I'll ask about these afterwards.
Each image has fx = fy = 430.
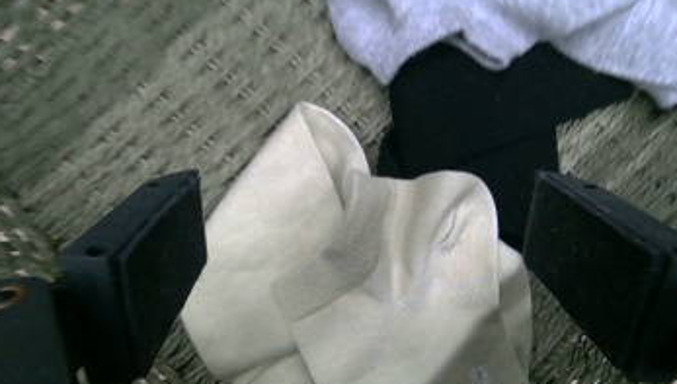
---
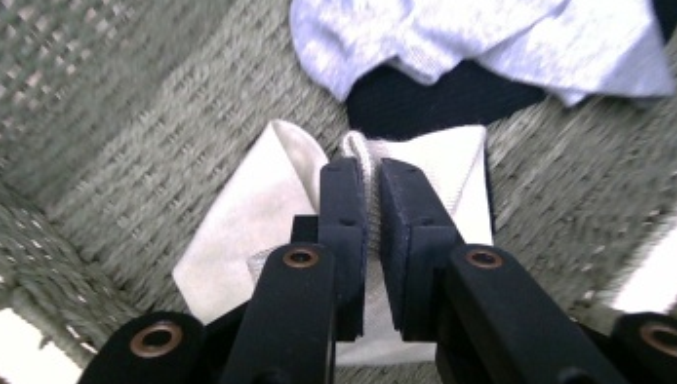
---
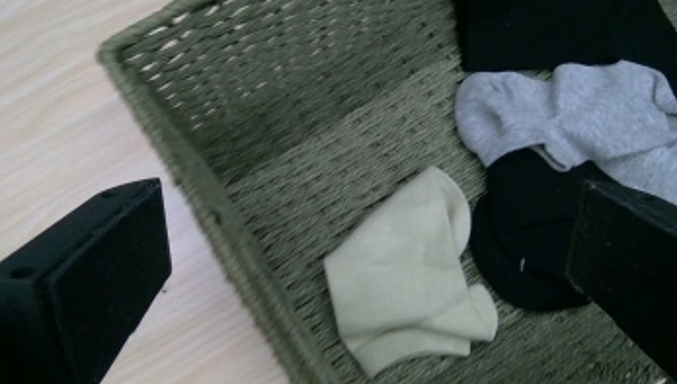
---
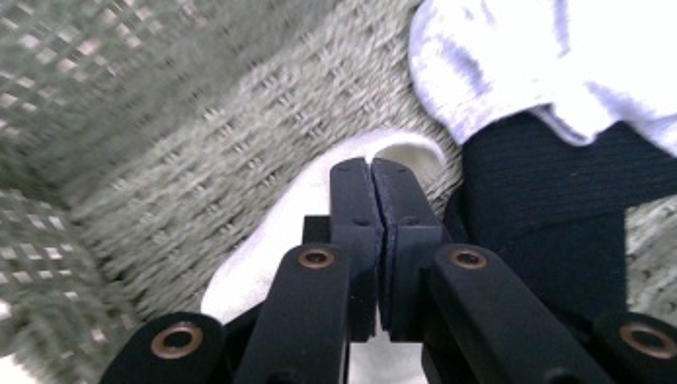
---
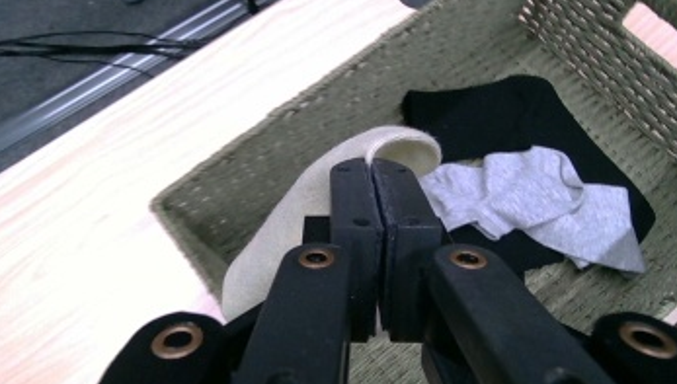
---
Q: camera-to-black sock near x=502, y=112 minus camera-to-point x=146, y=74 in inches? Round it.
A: -31 inches
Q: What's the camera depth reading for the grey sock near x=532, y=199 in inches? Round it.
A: 14 inches
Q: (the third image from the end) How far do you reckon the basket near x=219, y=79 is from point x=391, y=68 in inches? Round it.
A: 5 inches
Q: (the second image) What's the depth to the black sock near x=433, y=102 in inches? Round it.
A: 8 inches
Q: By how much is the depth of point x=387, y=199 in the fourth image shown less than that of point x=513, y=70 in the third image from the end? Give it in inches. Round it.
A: 8 inches
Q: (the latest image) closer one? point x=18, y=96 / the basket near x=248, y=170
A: the basket near x=248, y=170
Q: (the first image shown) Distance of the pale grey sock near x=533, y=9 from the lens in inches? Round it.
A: 6 inches
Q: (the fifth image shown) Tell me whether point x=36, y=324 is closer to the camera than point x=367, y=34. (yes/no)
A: yes
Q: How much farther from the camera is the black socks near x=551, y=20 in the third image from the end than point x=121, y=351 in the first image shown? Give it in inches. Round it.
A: 9 inches
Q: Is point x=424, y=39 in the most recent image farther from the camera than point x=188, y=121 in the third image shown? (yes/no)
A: yes
